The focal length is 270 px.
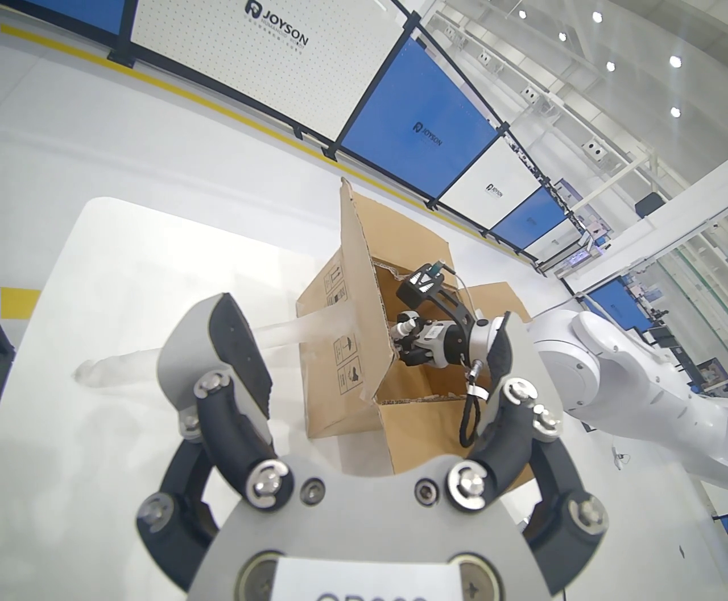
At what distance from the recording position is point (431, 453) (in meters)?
0.298

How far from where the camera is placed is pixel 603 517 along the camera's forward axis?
0.197 ft

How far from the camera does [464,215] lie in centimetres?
342.4

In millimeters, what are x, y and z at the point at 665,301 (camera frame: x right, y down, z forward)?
(4992, 16, 4191)

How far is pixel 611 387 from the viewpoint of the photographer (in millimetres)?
259

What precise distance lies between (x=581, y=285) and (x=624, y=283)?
0.628 m

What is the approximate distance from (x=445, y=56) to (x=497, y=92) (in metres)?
3.699

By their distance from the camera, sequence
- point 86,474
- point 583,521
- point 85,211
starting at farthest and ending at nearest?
1. point 85,211
2. point 86,474
3. point 583,521

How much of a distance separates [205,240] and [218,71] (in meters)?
1.978

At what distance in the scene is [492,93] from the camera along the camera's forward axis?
448.6cm

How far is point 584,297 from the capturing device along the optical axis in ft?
15.463

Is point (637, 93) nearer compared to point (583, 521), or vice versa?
point (583, 521)

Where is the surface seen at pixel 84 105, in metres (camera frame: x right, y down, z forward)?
(-1.387, -0.955, 1.181)

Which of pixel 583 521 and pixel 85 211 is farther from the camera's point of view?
pixel 85 211

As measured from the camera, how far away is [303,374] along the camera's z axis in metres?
0.439

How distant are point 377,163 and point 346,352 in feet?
8.476

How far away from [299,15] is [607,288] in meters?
5.616

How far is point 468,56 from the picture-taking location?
435.3 cm

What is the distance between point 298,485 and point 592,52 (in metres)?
6.916

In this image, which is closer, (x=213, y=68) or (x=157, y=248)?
(x=157, y=248)

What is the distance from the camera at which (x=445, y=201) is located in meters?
3.146

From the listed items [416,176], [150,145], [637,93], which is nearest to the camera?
[150,145]

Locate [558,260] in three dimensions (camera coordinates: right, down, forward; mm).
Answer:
(3278, -703, 4601)
